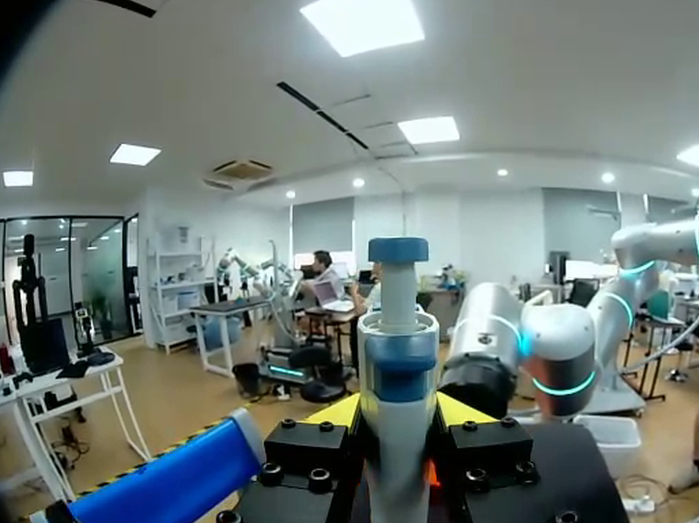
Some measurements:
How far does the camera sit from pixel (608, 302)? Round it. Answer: approx. 14 in
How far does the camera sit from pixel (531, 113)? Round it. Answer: approx. 85 in
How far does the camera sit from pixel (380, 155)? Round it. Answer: approx. 152 in
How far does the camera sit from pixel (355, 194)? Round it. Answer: approx. 227 in
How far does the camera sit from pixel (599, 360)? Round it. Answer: approx. 12 in
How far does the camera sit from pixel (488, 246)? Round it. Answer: approx. 188 in
